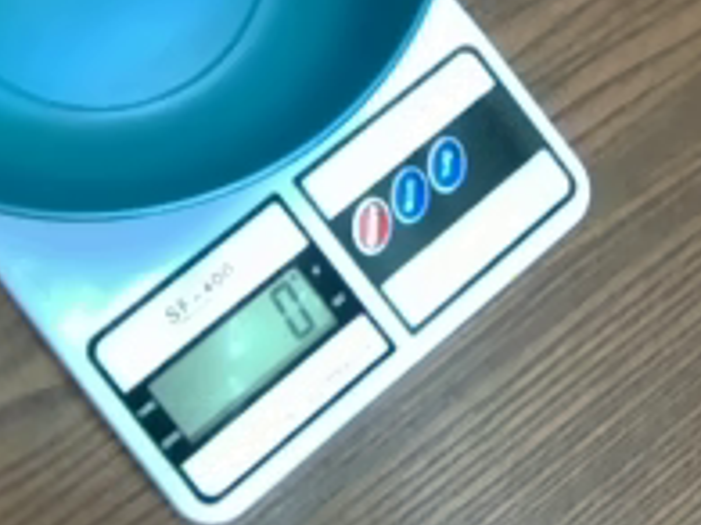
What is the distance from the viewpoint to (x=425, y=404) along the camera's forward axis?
0.350 m

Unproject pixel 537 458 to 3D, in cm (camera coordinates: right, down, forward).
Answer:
(5.4, 5.6, 35.4)

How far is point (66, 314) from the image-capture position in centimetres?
31.2

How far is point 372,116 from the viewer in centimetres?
33.4

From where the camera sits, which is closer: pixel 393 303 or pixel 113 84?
pixel 113 84

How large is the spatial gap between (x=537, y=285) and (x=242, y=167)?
0.126m

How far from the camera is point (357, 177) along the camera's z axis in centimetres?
33.2

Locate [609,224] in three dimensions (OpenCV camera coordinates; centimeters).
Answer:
(7.9, -1.2, 36.7)

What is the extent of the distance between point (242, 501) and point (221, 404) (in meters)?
0.026

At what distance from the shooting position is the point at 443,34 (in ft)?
1.116

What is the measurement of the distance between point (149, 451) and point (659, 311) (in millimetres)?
160

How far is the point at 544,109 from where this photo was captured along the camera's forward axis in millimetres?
367

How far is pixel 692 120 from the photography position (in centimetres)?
37.6

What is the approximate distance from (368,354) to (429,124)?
0.068m

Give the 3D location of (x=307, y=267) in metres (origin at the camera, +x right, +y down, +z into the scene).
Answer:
(-0.012, 0.001, 0.329)

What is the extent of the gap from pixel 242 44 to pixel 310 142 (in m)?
0.082

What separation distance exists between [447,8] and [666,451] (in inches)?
5.77

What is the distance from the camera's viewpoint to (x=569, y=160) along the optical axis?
1.145ft

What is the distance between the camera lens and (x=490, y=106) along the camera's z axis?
0.343m
